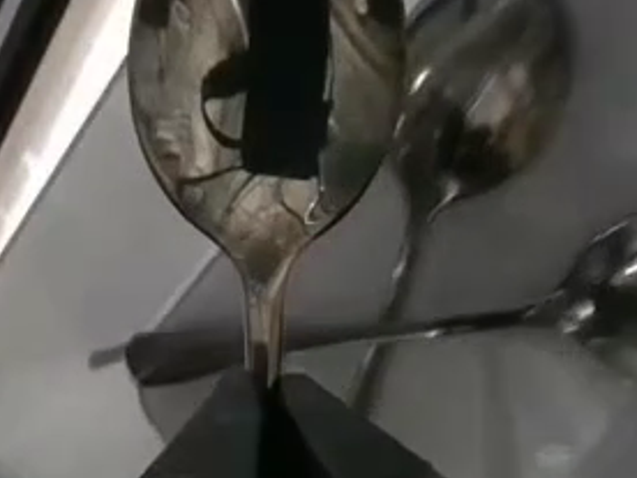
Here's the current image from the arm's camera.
Given point (x=100, y=435) and point (x=234, y=412), the farther one from the lens is point (x=100, y=435).
The z-distance from the camera to point (x=617, y=282) is 18 centimetres.
Point (x=261, y=148) is at a depth of 10 centimetres.
From the lens, point (x=425, y=359) is about 20 centimetres away.
The vector from point (x=100, y=435) to point (x=234, y=412) has a length of 17 centimetres.
The 3D distance between point (x=425, y=359) and point (x=206, y=208) comes to 11 centimetres.
Point (x=206, y=208) sits 10 centimetres from the camera.
The camera depth at point (x=561, y=183) is 18 centimetres.
